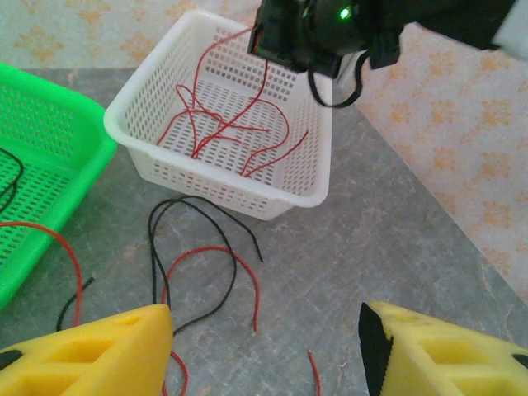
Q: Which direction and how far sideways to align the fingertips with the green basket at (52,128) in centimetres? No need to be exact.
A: left by 25 centimetres
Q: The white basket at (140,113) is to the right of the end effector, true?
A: no
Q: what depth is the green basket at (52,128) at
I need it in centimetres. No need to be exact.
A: 37 centimetres
